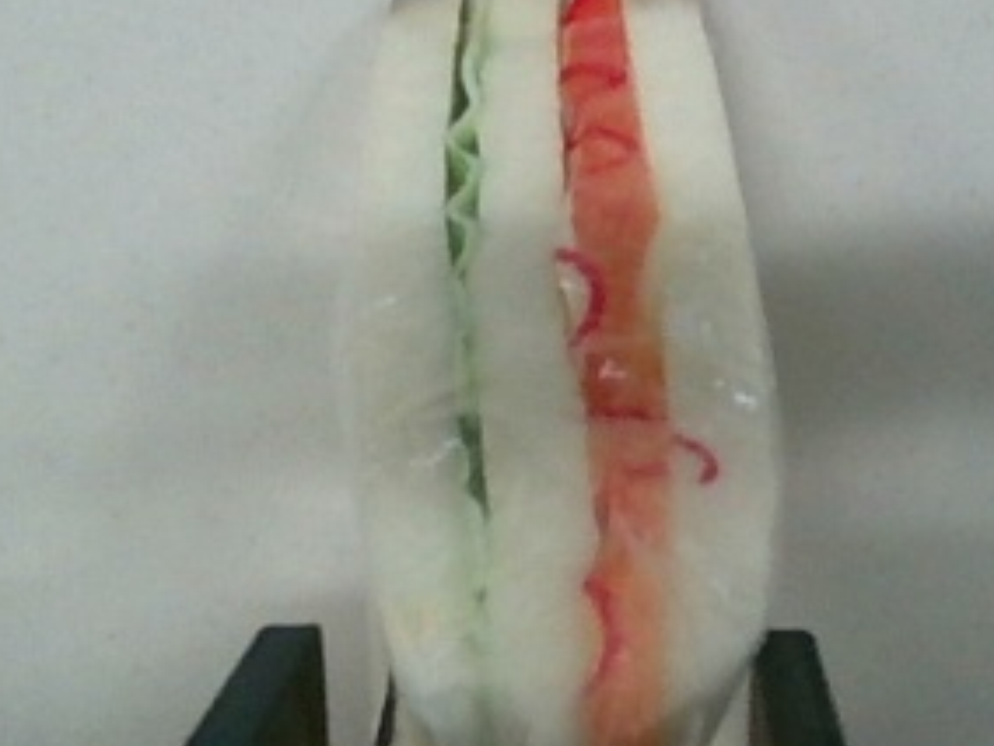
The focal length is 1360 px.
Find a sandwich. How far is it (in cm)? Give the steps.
Position in the image: (568, 453)
Opposite edges: (366, 538), (778, 501)
Span in the image = √((778 - 366)² + (538 - 501)²) = 414 px
Real span ≈ 4.8 cm
Distance from the camera = focal length · real span / span in the image = 1360 · 4.8 / 414 = 15.8 cm
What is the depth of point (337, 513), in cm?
22.2
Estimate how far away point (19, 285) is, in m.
0.212
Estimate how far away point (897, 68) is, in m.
0.216
